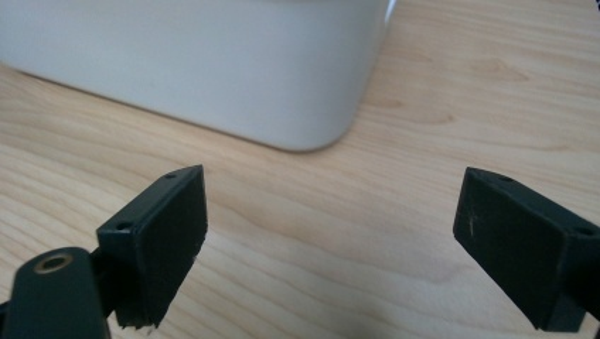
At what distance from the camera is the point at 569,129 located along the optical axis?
0.188 m

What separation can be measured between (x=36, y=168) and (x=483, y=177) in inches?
8.53

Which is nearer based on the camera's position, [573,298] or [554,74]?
[573,298]

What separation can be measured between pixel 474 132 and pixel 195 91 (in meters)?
0.163

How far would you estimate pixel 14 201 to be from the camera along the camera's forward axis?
0.522 feet

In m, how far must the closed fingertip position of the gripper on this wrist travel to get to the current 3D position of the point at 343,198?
0.050

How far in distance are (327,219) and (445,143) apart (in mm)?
88

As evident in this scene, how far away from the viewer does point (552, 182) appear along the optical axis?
165mm

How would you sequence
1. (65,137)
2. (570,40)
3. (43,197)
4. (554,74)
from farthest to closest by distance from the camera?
(570,40) > (554,74) > (65,137) > (43,197)

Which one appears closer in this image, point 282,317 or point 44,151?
point 282,317

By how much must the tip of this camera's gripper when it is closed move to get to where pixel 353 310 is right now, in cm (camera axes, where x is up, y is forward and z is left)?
(-5.0, 1.6, -1.4)

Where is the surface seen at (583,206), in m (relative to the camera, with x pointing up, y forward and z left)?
(-0.019, 0.156, -0.146)

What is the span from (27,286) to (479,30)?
0.315m

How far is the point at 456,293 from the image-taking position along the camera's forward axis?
132 millimetres

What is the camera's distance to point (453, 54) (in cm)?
23.4

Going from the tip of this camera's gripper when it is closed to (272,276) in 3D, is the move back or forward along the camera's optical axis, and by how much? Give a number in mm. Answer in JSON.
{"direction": "forward", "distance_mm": 24}

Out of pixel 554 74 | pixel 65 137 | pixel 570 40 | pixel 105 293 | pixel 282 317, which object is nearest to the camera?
pixel 105 293

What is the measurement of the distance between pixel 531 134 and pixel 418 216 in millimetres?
99

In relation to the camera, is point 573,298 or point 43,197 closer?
point 573,298

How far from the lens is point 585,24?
0.851ft

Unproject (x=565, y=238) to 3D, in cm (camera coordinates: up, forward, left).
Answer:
(-1.4, 6.2, -5.4)

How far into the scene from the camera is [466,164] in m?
0.172

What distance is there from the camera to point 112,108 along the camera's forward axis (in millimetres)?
199

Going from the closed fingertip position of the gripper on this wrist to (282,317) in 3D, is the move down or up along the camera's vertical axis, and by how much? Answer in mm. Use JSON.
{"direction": "down", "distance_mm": 53}

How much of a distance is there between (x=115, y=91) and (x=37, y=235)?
86 mm

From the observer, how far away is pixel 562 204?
157 mm

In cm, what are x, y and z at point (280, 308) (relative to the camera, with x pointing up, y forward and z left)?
(-5.8, 12.9, 0.8)
